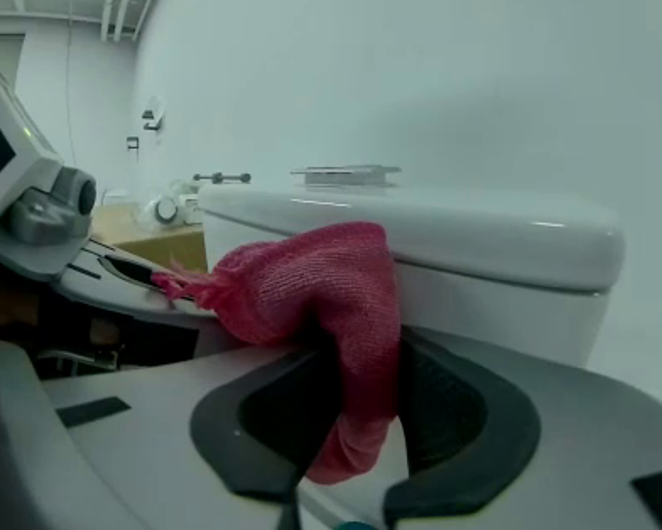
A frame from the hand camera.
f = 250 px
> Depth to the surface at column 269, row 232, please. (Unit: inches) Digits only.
6.7
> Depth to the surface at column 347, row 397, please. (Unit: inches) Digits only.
4.3
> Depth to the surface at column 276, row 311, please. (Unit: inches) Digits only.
4.1
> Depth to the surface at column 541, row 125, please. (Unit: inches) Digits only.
7.1
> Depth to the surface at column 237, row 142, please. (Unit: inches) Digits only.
23.9
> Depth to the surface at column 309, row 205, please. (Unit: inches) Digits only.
5.6
